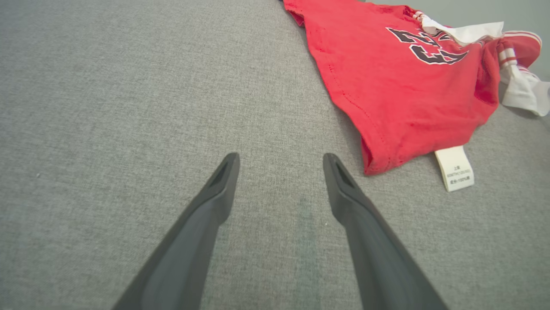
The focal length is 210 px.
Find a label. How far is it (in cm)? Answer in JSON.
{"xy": [454, 168], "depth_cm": 15.3}
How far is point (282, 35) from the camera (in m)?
0.226
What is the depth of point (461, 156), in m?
0.157
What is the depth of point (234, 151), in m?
0.139
